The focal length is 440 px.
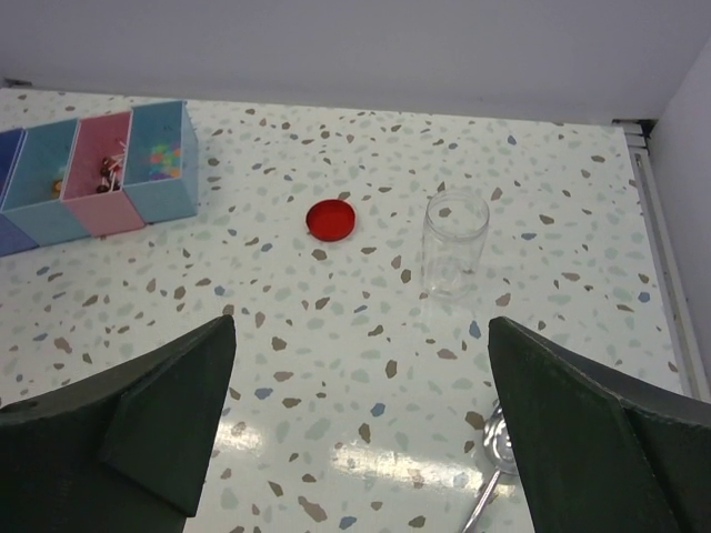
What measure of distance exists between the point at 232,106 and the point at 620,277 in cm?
64.2

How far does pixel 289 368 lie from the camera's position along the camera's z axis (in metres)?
0.470

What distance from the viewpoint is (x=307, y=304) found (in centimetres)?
51.3

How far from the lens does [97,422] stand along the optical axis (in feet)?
0.240

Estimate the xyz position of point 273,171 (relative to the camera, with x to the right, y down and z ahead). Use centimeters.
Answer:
(-13.3, -15.0, 64.3)

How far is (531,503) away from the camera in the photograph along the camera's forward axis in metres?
0.111

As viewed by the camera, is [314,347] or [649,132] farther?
[649,132]

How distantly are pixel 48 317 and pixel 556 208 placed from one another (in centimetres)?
65.1

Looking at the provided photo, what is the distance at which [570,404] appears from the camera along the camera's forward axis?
0.298ft

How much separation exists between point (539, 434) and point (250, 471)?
0.372 m

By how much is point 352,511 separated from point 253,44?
0.673 metres

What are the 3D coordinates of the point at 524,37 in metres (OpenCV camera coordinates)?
(0.225, -0.331, 0.607)

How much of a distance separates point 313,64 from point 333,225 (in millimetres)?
303

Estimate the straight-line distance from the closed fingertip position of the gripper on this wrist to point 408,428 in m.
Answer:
0.312

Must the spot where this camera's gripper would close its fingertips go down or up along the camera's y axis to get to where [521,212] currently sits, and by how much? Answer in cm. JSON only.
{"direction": "up", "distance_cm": 9.8}

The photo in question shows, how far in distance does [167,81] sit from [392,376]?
0.674 m

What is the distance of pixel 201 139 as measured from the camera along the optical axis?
69.5cm

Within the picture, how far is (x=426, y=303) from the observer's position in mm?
506

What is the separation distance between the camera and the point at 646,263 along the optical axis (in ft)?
1.700

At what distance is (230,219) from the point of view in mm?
595

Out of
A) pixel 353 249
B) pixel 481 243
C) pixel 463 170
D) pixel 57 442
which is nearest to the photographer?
pixel 57 442

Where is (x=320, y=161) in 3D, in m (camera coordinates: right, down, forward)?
(-0.065, -0.166, 0.649)

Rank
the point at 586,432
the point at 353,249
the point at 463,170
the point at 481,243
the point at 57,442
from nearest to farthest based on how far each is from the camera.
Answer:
1. the point at 57,442
2. the point at 586,432
3. the point at 481,243
4. the point at 353,249
5. the point at 463,170

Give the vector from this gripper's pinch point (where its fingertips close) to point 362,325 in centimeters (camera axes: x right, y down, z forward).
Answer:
(0.0, 4.1, 34.4)

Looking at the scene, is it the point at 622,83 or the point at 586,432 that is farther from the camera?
the point at 622,83

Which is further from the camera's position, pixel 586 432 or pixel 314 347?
pixel 314 347

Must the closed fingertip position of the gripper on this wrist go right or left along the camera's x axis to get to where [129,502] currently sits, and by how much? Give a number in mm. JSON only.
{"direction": "left", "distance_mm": 44}
